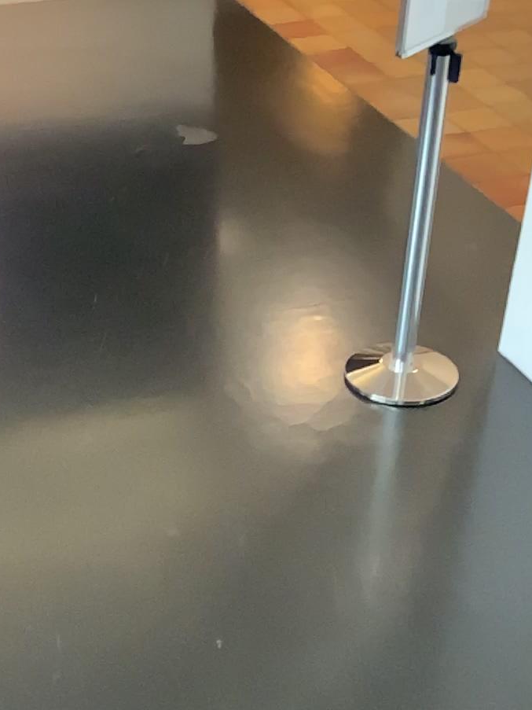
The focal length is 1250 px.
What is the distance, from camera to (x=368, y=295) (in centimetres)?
447

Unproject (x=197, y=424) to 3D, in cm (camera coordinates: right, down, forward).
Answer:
(-20, 21, 373)

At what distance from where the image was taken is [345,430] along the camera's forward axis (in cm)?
373

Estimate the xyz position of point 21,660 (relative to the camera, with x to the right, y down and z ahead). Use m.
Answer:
(-0.57, 0.71, 2.85)

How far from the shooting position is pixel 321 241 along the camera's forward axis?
4.83 m

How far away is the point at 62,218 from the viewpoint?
500 cm

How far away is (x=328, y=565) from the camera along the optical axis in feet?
10.5

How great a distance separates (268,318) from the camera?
429cm

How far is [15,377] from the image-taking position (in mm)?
3910

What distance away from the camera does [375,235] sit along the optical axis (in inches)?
193

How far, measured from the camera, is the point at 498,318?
431cm

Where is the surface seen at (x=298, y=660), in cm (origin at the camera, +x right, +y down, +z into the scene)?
(8, 72, 291)
